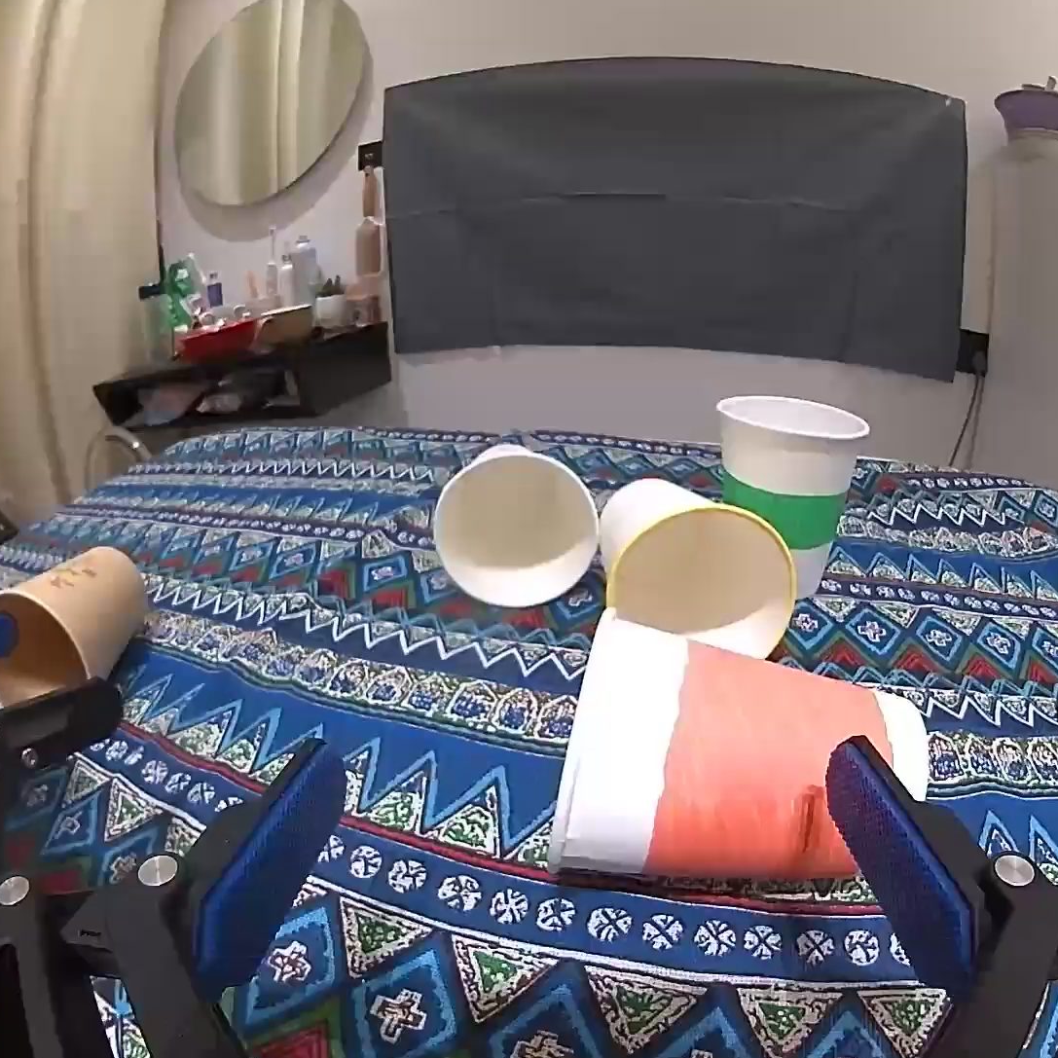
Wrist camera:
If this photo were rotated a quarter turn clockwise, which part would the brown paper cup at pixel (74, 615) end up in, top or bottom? top
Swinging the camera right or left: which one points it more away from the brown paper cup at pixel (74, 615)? right
